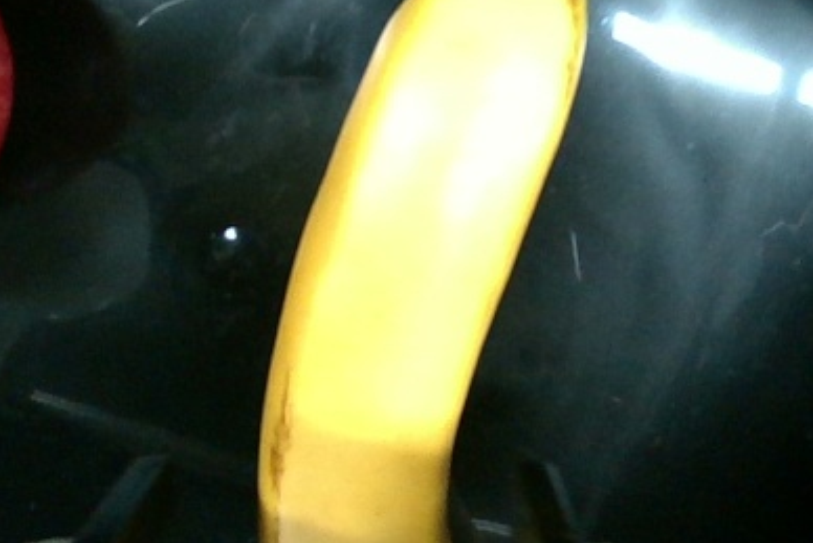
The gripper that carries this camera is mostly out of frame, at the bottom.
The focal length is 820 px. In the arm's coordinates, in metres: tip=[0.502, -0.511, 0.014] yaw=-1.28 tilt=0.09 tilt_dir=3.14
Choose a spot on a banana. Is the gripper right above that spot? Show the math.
Banana: at (457, 116)
Where the gripper would land: (341, 525)
Offset right in the picture ≈ 0.023 m
Offset up in the picture ≈ 0.083 m
Picture right, in the arm's axes = (cos(yaw), sin(yaw)) = (cos(-1.28), sin(-1.28)) = (0.287, -0.958)
Picture up, in the arm's axes = (-sin(yaw), cos(yaw)) = (0.958, 0.287)
Move = offset right · picture right + offset up · picture up = 0.023 · (0.287, -0.958) + 0.083 · (0.958, 0.287) = (0.086, 0.002) m
New position = tip + move = (0.502, -0.511) + (0.086, 0.002) = (0.588, -0.509) m
Length of the move = √(0.086² + 0.002²) = 0.086 m
Lined up (within 0.02 m)? 0.086 ≥ 0.02, so no
